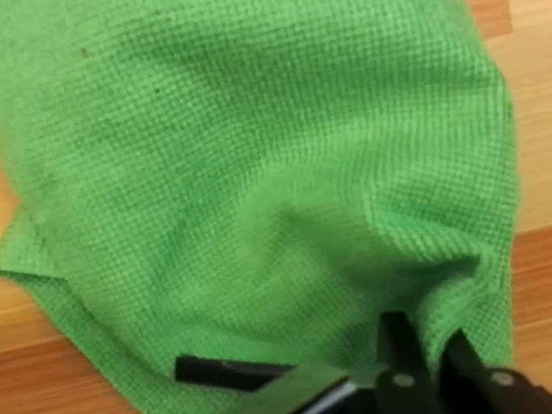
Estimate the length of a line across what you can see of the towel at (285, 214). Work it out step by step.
Physical span: about 14.2 cm
Edges: (15, 214), (517, 214)
Apparent span = 517 - 15 = 502 px
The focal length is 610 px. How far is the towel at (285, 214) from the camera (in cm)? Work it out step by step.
Depth = focal length * physical span / apparent span = 610 * 14.2 / 502 = 17.3 cm
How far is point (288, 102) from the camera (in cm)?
16.6
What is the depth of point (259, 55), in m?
0.157
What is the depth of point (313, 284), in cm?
17.4
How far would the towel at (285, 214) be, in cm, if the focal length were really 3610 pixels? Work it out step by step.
Depth = focal length * physical span / apparent span = 3610 * 14.2 / 502 = 102.1 cm
